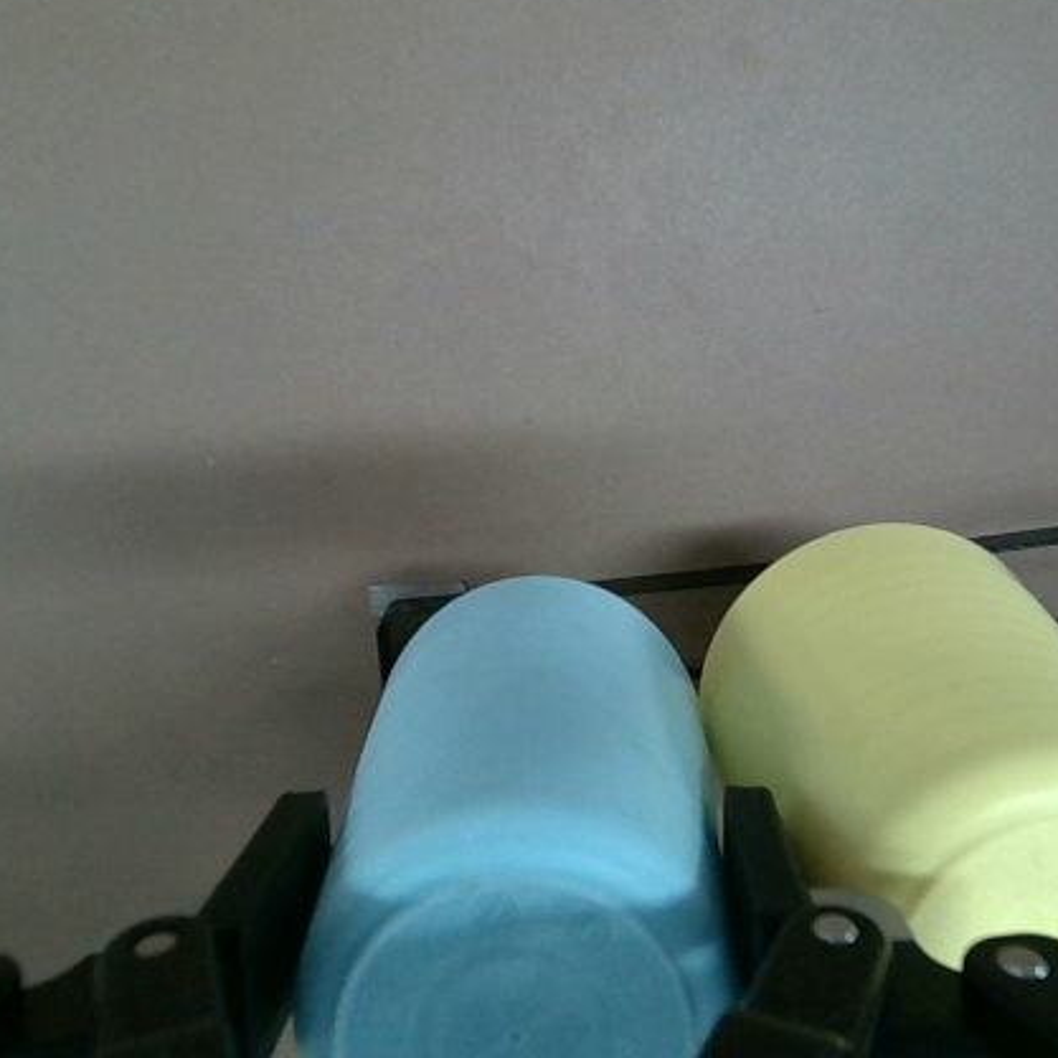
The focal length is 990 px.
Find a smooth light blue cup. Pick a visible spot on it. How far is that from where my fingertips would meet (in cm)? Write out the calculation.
Where the fingertips would meet: at (527, 831), depth ≈ 16.4 cm
Smooth light blue cup: at (521, 894), depth ≈ 11.7 cm
Forward = object depth - fingertip depth = 11.7 - 16.4 = -4.7 cm
Right of the fingertips ≈ 0.2 cm
Down from the fingertips ≈ -1.0 cm
Distance = √(forward² + right² + down²) = √((-4.7)² + 0.2² + (-1.0)²) = 4.8 cm
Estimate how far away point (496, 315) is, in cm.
27.3
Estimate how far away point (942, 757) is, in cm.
13.3
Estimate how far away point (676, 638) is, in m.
0.29
